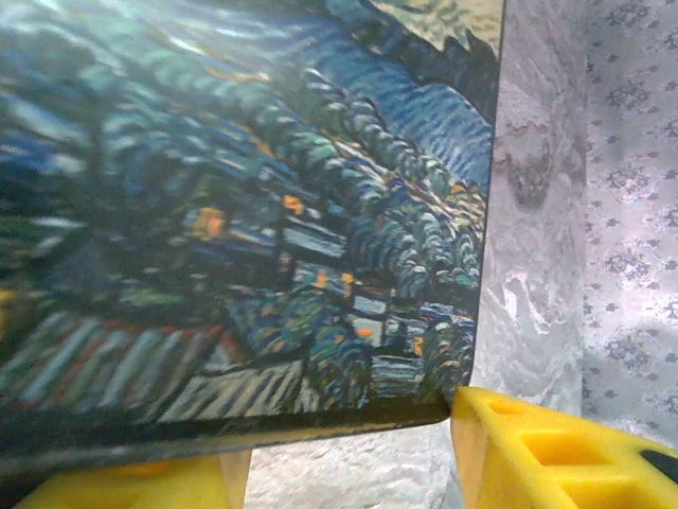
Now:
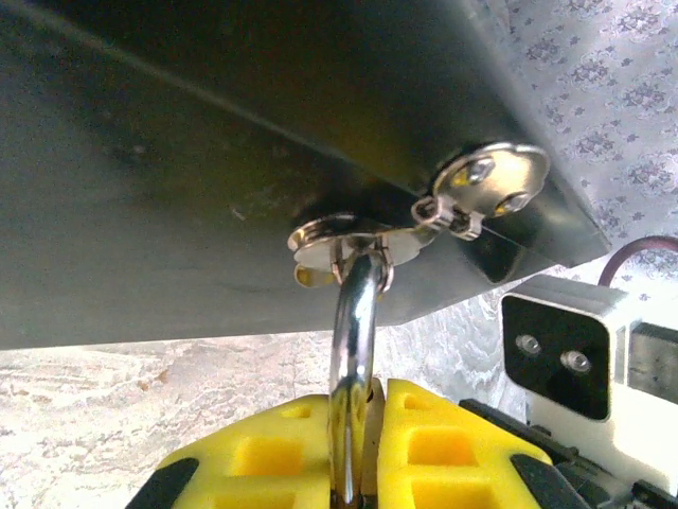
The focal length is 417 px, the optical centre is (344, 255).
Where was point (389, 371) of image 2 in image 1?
hidden
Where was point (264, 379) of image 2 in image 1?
hidden
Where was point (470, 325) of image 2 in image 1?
[518, 341]
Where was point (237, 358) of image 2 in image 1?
hidden
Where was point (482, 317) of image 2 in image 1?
[533, 331]
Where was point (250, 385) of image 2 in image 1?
hidden
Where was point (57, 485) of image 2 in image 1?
out of view
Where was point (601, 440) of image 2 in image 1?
out of view
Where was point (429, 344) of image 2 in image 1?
hidden
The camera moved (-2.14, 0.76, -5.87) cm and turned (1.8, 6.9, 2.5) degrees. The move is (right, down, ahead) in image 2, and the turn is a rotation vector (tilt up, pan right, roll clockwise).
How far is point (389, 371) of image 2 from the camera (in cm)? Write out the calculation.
In image 1: hidden, so can't triangulate
Depth ≈ 28.7 cm
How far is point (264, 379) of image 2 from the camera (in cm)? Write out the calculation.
In image 1: hidden, so can't triangulate
Depth ≈ 19.5 cm
